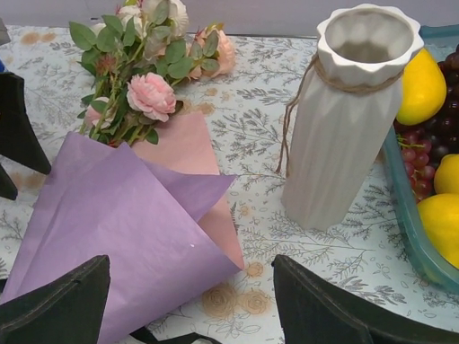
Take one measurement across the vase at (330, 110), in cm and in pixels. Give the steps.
Actual span ≈ 7.8 cm
Edge pixels: (298, 98), (387, 132)
Apparent span = √((387 − 298)² + (132 − 98)²) = 95 px
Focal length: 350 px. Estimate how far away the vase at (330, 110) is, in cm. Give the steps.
Depth = focal length × actual span ÷ apparent span = 350 × 7.8 ÷ 95 = 28.7 cm
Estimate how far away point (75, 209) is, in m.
0.400
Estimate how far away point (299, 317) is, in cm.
11.3
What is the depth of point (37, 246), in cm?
43.2
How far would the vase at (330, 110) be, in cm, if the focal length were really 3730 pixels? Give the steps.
Depth = focal length × actual span ÷ apparent span = 3730 × 7.8 ÷ 95 = 306.3 cm
